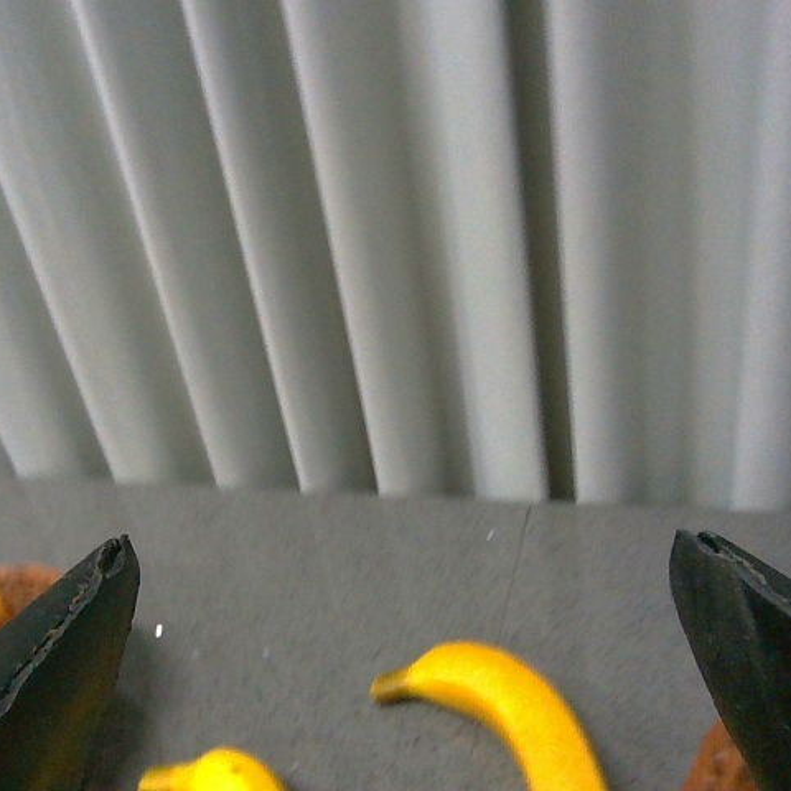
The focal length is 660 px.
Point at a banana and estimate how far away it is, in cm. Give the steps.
Location: (477, 679)
Opposite edges: (415, 661), (598, 766)
Apparent size = √((598 - 415)² + (766 - 661)²) = 211 px
Physical size ≈ 11.6 cm
Distance = focal length × physical size / apparent size = 660 × 11.6 / 211 = 36.3 cm
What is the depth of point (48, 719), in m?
0.074
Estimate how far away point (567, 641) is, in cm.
42.2
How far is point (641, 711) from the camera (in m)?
0.364
